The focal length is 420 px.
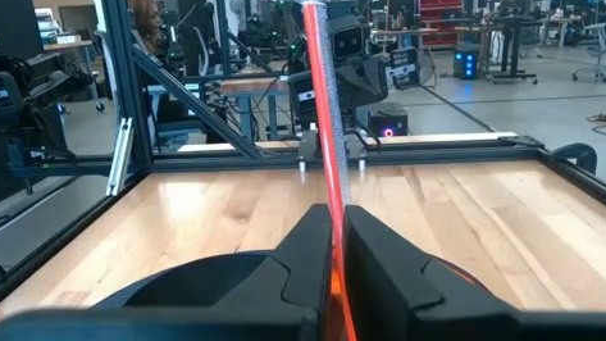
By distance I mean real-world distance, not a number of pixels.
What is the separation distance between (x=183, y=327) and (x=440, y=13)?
14.935 feet

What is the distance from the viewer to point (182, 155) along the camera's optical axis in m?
0.761

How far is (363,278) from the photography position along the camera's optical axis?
0.283 feet

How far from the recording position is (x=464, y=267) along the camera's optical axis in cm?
44.1

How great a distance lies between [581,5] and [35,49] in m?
4.750

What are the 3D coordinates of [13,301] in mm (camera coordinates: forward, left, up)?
(414, 291, -132)

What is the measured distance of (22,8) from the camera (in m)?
2.270

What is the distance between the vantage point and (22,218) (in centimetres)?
211.4

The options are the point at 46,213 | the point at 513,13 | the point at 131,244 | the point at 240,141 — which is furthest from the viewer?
the point at 513,13

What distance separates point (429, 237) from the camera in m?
0.502

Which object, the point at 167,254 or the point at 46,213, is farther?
the point at 46,213

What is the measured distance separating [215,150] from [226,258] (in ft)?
1.245

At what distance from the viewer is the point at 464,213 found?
0.555 m

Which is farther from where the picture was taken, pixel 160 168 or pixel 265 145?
pixel 265 145

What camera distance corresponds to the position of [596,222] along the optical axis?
0.504 meters

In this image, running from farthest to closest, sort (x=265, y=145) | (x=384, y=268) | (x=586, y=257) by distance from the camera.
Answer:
(x=265, y=145) > (x=586, y=257) > (x=384, y=268)

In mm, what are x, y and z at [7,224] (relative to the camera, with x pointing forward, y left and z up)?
(2036, 1472, -270)

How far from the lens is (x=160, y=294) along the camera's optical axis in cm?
37.0

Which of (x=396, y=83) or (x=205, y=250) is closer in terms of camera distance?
(x=205, y=250)

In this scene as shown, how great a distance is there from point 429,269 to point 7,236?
92.08 inches

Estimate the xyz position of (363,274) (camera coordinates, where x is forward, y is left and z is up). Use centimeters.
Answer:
(8.6, -1.2, -2.1)

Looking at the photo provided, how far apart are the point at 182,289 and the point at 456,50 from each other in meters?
4.300

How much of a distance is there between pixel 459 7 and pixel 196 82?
11.032 ft
